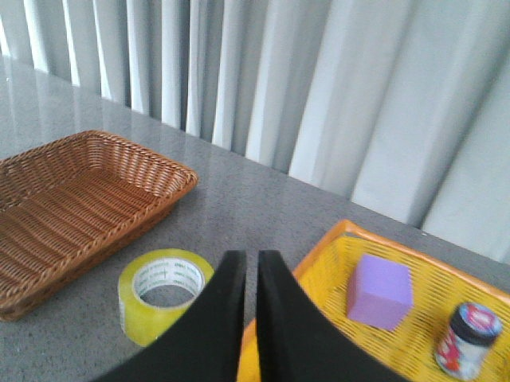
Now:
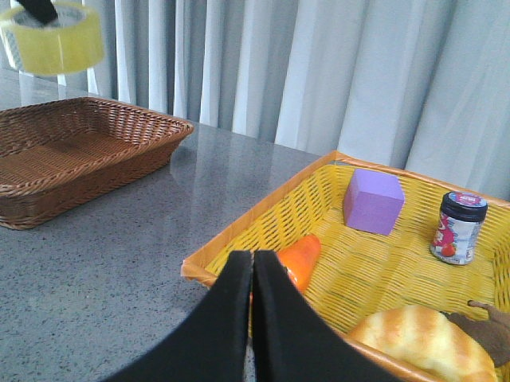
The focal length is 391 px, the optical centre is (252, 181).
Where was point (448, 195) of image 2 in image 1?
[458, 309]
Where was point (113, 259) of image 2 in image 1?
[96, 367]
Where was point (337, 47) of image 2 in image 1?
[362, 83]
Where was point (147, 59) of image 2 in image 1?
[159, 70]
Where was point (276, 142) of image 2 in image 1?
[290, 174]
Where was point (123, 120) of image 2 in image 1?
[127, 159]
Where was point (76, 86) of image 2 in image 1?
[89, 88]
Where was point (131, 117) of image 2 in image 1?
[135, 157]
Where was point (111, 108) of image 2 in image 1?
[115, 144]
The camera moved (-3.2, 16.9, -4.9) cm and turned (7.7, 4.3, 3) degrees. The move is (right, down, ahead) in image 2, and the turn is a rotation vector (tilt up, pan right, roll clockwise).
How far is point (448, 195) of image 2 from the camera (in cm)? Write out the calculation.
In image 1: (458, 309)
Lens distortion: small
Corrected for the turn = (458, 309) rotated by (-7.7, -4.3, -3) degrees = (439, 353)
Parallax in y = 353 − 195 = 158 px
Pixels from centre = 353 − 181 = 172 px
Depth = (focal length × move down − pixels from centre × move ahead) ÷ parallax = (391 × 16.9 − 172 × (-4.9)) ÷ 158 = (6607.9 − (-842.8)) ÷ 158 = 7450.7 ÷ 158 = 47.2 cm
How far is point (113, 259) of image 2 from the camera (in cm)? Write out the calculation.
In image 1: (96, 367)
Lens distortion: small
Corrected for the turn = (96, 367) rotated by (-7.7, -4.3, -3) degrees = (59, 454)
Parallax in y = 454 − 259 = 195 px
Pixels from centre = 454 − 181 = 273 px
Depth = (focal length × move down − pixels from centre × move ahead) ÷ parallax = (391 × 16.9 − 273 × (-4.9)) ÷ 195 = (6607.9 − (-1337.7)) ÷ 195 = 7945.6 ÷ 195 = 40.7 cm
